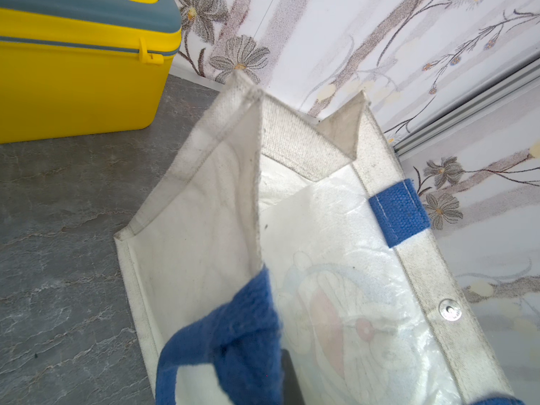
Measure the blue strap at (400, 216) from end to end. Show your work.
Actual span ≈ 3.9 cm
Edge pixels: (387, 188), (410, 236)
Span in pixels = sqrt((410 - 387)^2 + (236 - 188)^2) = 53 px
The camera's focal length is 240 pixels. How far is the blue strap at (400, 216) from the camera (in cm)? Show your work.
Depth = focal length * actual span / span in pixels = 240 * 3.9 / 53 = 17.7 cm
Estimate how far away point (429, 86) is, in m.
0.583
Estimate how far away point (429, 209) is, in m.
0.719
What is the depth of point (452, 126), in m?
0.669
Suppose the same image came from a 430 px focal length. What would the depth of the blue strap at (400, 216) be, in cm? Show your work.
Depth = focal length * actual span / span in pixels = 430 * 3.9 / 53 = 31.6 cm
